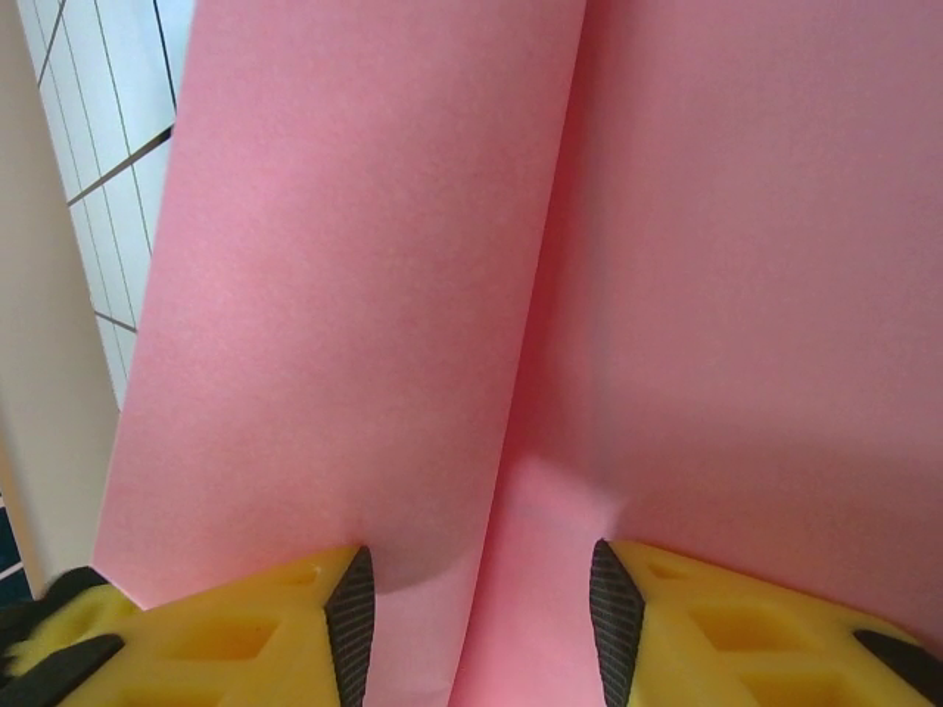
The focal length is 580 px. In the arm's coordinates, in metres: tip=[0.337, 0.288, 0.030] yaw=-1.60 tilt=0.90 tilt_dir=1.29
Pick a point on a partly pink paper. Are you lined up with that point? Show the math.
Partly pink paper: at (369, 143)
Going straight down, the gripper lands at: (564, 532)
Gap right in the picture: about -0.010 m
Gap up in the picture: about 0.066 m
Picture right, in the arm's axes = (cos(yaw), sin(yaw)) = (cos(-1.60), sin(-1.60)) = (-0.029, -1.000)
Picture up, in the arm's axes = (-sin(yaw), cos(yaw)) = (1.000, -0.029)
Move = gap right * picture right + gap up * picture up = -0.010 * (-0.029, -1.000) + 0.066 * (1.000, -0.029) = (0.066, 0.008) m
Goal = tip + move = (0.337, 0.288) + (0.066, 0.008) = (0.403, 0.296) m
Length of the move = sqrt(0.066^2 + 0.008^2) = 0.066 m
Lined up (within 0.02 m)? 0.066 >= 0.02, so no
